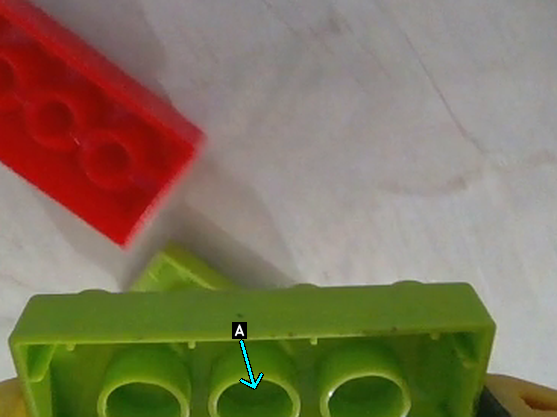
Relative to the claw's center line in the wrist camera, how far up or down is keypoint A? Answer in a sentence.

Relative to where the jaws point in the wrist view, keypoint A is 0.005 m up.

